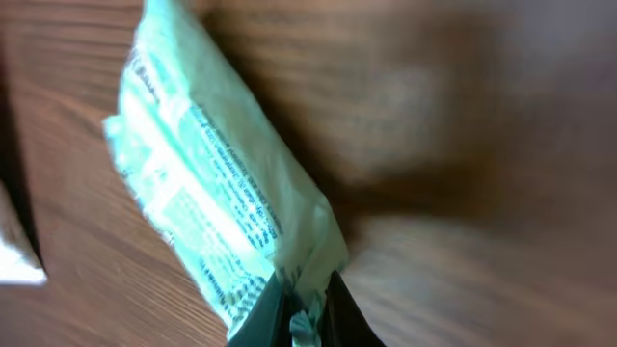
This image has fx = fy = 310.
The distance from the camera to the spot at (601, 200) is 88 millimetres.
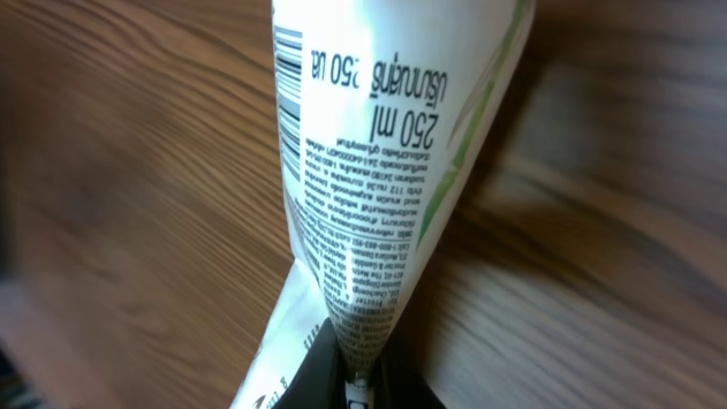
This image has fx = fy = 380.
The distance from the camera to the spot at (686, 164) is 79 millimetres.
